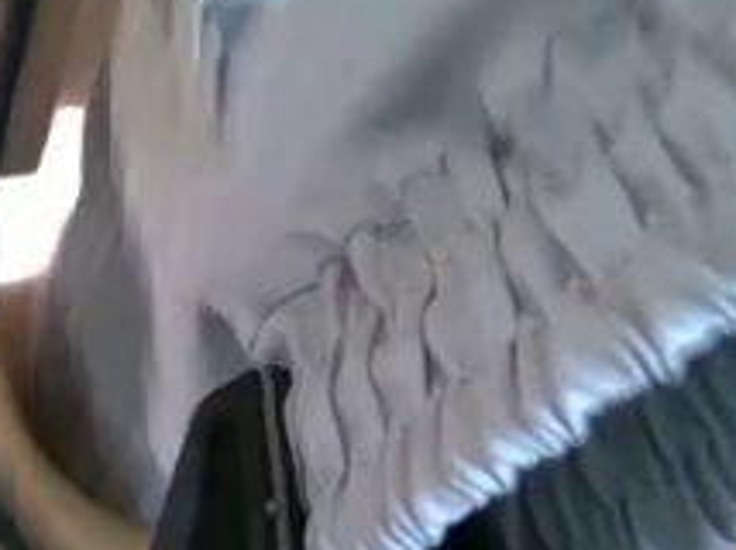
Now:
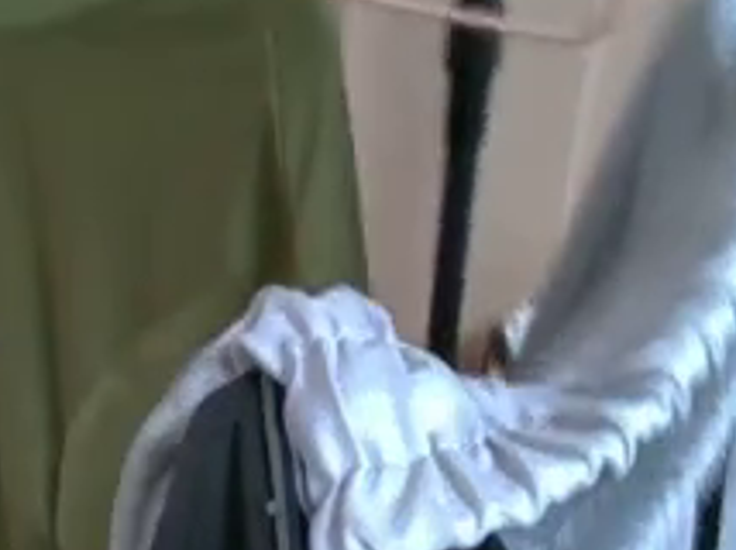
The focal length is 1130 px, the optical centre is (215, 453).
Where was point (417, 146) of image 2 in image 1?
out of view
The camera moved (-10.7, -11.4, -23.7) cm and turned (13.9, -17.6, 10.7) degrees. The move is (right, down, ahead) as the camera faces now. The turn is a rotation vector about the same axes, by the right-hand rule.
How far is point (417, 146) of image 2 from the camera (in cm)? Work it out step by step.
Match in image 1: out of view, so can't triangulate
Depth by eye ≈ 92.0 cm
